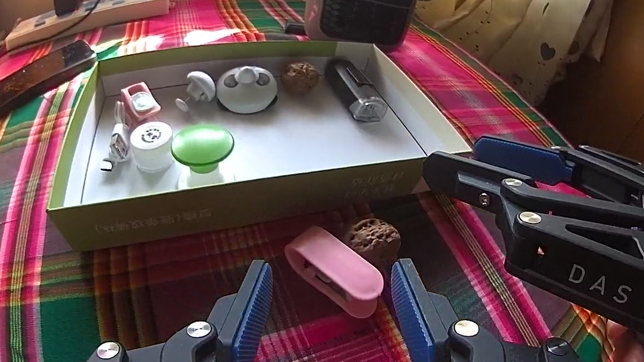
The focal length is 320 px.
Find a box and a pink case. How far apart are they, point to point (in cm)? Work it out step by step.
Box: at (248, 207), depth ≈ 15.0 cm
Pink case: at (333, 270), depth ≈ 13.3 cm
Difference in the image plane ≈ 4.8 cm
Depth difference = 15.0 - 13.3 = 1.7 cm
Distance = √(difference in the image plane² + depth difference²) = √(4.8² + 1.7²) = 5.1 cm
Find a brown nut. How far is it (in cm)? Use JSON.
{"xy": [372, 240], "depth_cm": 14.3}
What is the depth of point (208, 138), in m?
0.152
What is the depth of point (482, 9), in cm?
62.0
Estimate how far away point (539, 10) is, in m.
0.601
